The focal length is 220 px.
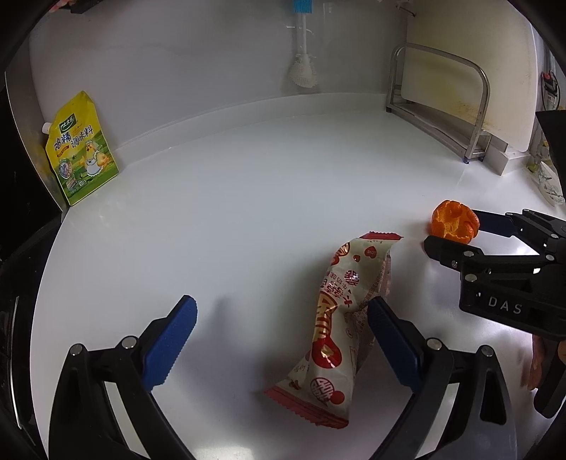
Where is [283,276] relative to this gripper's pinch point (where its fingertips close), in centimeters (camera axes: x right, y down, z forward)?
(0.1, -0.8, 1.8)

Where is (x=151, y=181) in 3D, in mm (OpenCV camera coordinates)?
(-177, -75, 246)

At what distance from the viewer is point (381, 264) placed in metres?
0.12

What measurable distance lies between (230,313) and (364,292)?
8.5 centimetres

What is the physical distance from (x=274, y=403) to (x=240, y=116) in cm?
37.3

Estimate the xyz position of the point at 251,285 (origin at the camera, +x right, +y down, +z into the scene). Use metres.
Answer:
(-0.022, 0.033, 0.145)

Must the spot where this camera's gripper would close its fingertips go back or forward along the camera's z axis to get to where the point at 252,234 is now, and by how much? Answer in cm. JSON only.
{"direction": "forward", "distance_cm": 4.3}

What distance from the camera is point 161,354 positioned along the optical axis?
6.7cm

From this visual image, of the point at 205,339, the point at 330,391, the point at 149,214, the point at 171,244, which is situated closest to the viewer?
the point at 330,391

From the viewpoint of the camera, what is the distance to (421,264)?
144 millimetres

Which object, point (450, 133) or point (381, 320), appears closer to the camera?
point (381, 320)

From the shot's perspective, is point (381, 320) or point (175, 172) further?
point (175, 172)

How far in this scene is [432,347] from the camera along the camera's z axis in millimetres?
61

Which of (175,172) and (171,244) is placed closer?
(171,244)

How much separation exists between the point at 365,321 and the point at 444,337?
6.7cm

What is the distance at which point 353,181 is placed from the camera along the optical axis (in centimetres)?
21.2

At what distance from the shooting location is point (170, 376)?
0.10m

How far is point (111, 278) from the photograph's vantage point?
15.2cm

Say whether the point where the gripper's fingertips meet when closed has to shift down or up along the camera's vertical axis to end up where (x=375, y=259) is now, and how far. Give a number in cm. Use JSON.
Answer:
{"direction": "up", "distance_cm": 2.2}

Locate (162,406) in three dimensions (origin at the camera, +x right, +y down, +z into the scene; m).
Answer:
(-0.076, 0.106, 0.089)

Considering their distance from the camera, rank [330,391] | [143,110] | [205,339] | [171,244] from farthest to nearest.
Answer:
[143,110] → [171,244] → [205,339] → [330,391]

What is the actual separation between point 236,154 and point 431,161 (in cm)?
27.1

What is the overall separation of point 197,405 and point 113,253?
0.549ft

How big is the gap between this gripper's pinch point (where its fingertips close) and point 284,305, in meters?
0.01

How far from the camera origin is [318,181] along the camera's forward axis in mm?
214

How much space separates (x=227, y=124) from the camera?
0.32 meters

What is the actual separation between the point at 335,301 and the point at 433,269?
0.325 feet
